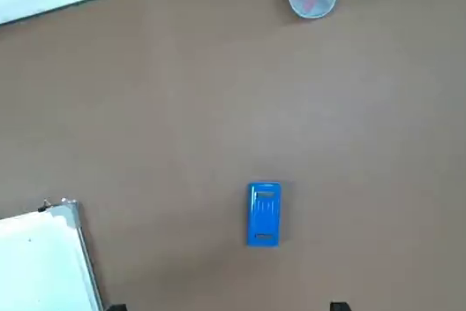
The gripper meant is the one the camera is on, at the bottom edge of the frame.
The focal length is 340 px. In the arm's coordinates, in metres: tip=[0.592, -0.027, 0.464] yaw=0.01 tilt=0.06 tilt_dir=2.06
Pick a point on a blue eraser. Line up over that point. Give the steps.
Blue eraser: at (264, 194)
Where the gripper would land: (254, 202)
Error right in the image ~ 0.018 m
Error up in the image ~ 0.013 m
Image right, in the arm's axes = (cos(yaw), sin(yaw)) = (cos(0.01), sin(0.01)) = (1.000, 0.010)
Image up, in the arm's axes = (-sin(yaw), cos(yaw)) = (-0.010, 1.000)
Move = error right * image right + error up * image up = 0.018 * (1.000, 0.010) + 0.013 * (-0.010, 1.000) = (0.018, 0.013) m
Target = tip + move = (0.592, -0.027) + (0.018, 0.013) = (0.610, -0.014) m
Length of the move = sqrt(0.018**2 + 0.013**2) = 0.022 m
Lined up already (within 0.02 m)? 0.022 >= 0.02, so no
